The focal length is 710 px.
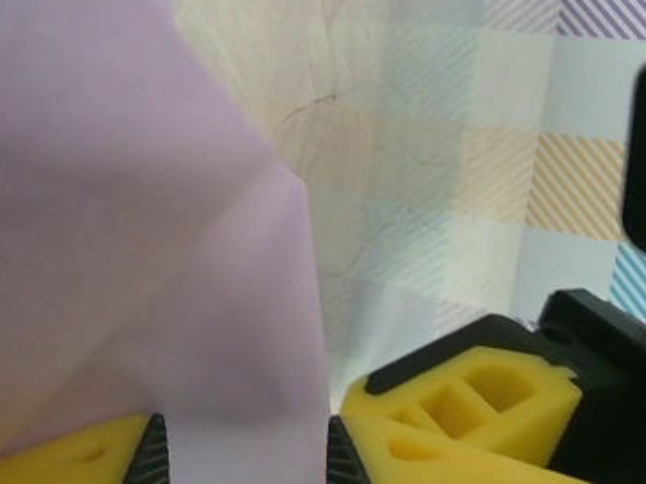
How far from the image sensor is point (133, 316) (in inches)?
3.86

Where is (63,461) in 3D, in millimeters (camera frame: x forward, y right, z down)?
(75, -28, 24)

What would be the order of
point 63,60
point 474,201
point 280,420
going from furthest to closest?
point 474,201
point 280,420
point 63,60

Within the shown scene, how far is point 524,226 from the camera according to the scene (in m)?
0.644

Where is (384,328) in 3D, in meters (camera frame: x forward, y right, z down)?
(0.243, 0.020, 0.029)

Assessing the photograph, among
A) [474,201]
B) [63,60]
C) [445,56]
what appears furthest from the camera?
[474,201]

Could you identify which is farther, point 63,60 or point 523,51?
point 523,51

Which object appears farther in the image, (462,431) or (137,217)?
(462,431)

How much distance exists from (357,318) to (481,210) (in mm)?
200

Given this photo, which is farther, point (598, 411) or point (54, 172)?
point (598, 411)

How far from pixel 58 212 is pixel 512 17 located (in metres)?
0.332

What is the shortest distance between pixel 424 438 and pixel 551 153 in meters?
0.590

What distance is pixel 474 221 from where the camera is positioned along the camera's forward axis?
0.372 meters

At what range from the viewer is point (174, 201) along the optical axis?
0.101m

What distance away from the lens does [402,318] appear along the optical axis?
10.37 inches

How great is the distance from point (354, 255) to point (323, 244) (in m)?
0.026

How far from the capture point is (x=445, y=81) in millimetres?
257

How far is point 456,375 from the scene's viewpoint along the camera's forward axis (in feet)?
0.459

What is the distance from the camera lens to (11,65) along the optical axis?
69mm

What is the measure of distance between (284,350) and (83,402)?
45mm

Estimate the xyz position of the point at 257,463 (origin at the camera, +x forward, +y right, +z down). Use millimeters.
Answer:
(127, -12, 39)

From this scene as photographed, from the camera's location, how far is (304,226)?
0.139 metres

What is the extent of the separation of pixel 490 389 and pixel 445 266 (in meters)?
0.185
